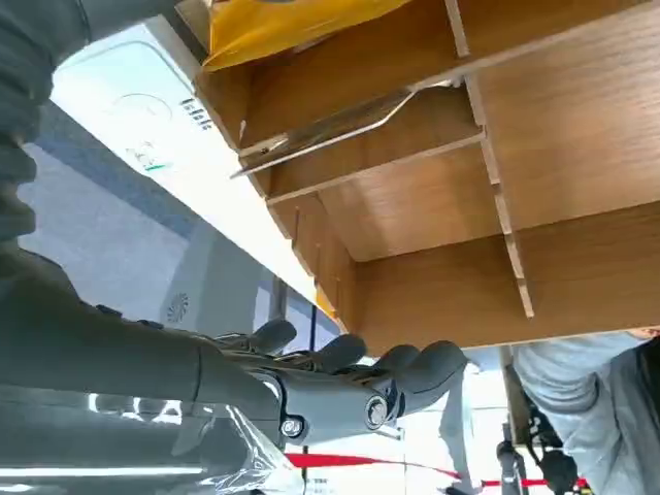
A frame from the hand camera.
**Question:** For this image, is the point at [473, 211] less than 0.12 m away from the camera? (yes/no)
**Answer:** No.

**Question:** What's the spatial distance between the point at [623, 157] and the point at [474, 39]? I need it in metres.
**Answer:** 0.106 m.

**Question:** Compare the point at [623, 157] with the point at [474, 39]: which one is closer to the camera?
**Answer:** The point at [474, 39].

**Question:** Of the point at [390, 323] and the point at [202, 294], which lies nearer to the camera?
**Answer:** The point at [390, 323].

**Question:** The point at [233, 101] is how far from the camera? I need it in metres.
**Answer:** 0.196 m.

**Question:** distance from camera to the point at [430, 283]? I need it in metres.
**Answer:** 0.254 m.

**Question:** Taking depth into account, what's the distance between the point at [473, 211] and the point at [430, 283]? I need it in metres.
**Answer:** 0.046 m.

